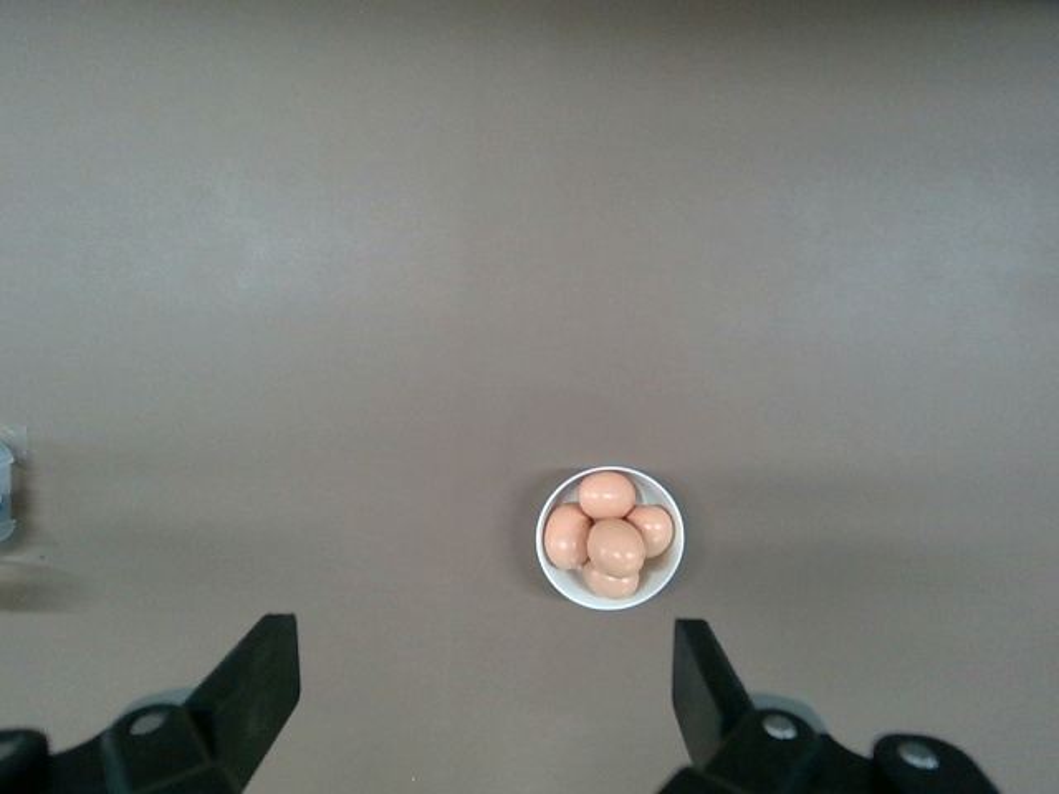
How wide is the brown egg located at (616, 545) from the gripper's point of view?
4.4 centimeters
